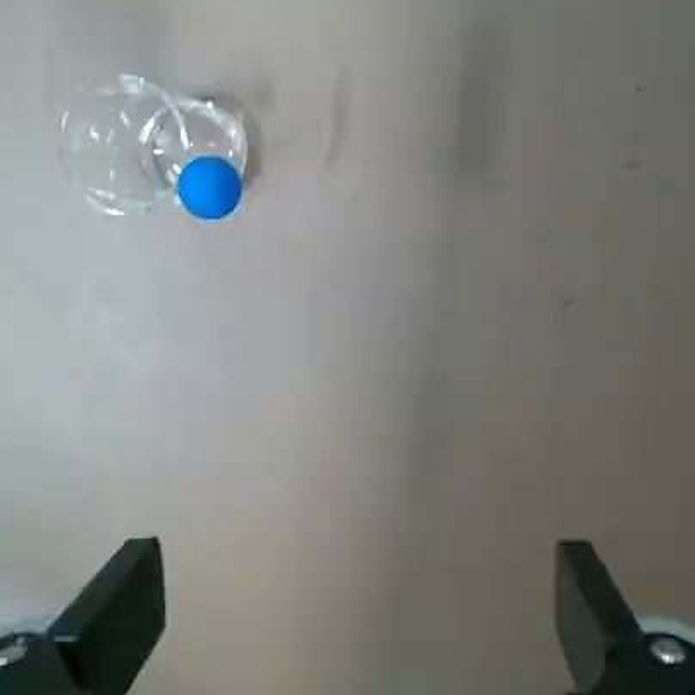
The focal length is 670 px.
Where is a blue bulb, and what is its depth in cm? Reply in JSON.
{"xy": [221, 186], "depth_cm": 42.4}
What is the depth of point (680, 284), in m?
0.533
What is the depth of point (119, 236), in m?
0.583
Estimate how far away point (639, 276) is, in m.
0.536
